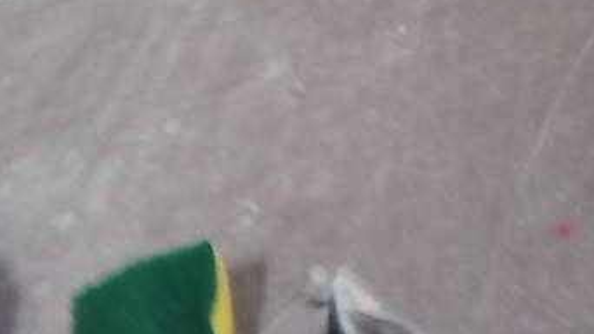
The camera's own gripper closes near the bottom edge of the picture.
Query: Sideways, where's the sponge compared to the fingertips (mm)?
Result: 73 mm to the left, roughly.
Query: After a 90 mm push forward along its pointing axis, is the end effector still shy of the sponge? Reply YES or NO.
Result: YES
